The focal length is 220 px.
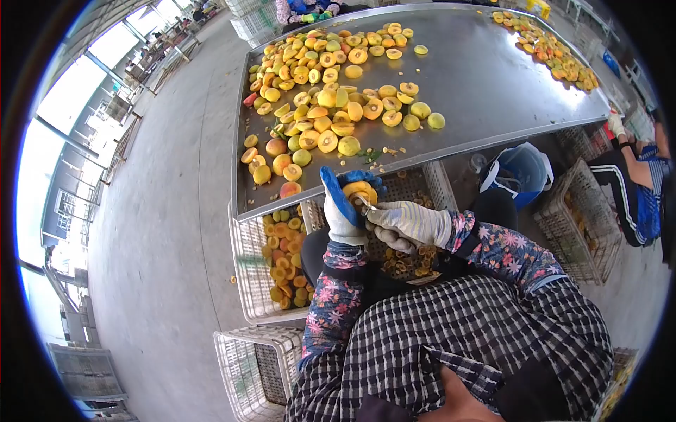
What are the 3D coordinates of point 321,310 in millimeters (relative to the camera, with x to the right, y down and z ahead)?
(-45, 170, 359)

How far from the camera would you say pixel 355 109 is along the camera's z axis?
23.65 inches

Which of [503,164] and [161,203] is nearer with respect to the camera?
[503,164]

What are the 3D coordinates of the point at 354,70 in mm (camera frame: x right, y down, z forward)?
(30, -566, 708)

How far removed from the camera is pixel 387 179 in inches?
41.26

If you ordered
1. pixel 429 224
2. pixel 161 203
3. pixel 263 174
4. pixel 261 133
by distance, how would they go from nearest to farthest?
1. pixel 429 224
2. pixel 263 174
3. pixel 261 133
4. pixel 161 203

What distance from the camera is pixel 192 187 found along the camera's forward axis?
145.9cm

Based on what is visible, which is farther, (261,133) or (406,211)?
(261,133)

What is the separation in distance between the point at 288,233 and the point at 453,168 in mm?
858

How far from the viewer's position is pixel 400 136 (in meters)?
0.618

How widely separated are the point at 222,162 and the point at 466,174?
1.538 metres

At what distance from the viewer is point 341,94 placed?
60.3 centimetres

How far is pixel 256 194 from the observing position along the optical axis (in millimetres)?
684

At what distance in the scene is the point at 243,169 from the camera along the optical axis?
701mm

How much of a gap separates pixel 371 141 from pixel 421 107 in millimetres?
199

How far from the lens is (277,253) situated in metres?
1.018

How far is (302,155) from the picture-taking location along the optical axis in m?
0.647

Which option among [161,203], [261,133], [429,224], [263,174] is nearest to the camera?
[429,224]

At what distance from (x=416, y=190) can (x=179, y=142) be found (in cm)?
247.0

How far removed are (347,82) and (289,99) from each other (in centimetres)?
25.4

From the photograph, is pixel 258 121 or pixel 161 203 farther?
pixel 161 203

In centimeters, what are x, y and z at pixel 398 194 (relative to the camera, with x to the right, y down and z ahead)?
(24.2, -9.6, 99.9)

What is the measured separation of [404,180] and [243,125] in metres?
0.776
